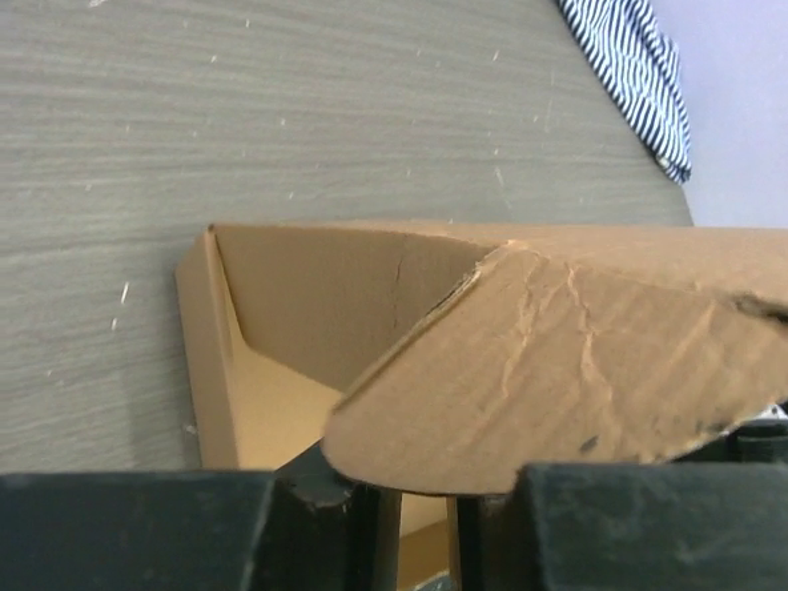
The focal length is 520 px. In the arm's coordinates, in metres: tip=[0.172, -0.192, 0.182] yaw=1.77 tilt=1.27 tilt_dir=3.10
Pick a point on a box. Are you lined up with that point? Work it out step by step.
Box: at (648, 373)
Spot straight below the gripper: (252, 420)
Offset right in the picture ~ -0.017 m (measured in the arm's xy plane; from this camera angle, the point appears right of the landing spot)
Offset up in the picture ~ -0.013 m (measured in the arm's xy plane; from this camera angle, the point appears above the landing spot)
Picture right, in the arm's axes = (cos(yaw), sin(yaw)) = (cos(1.77), sin(1.77)) = (-0.198, 0.980)
Picture up, in the arm's axes = (-sin(yaw), cos(yaw)) = (-0.980, -0.198)
Move = offset right * picture right + offset up * picture up = -0.017 * (-0.198, 0.980) + (-0.013) * (-0.980, -0.198) = (0.016, -0.014) m
Goal = tip + move = (0.172, -0.192) + (0.016, -0.014) = (0.188, -0.206) m
Length of the move = sqrt(0.016**2 + (-0.014)**2) = 0.021 m
Lined up (within 0.02 m)? 0.021 >= 0.02, so no
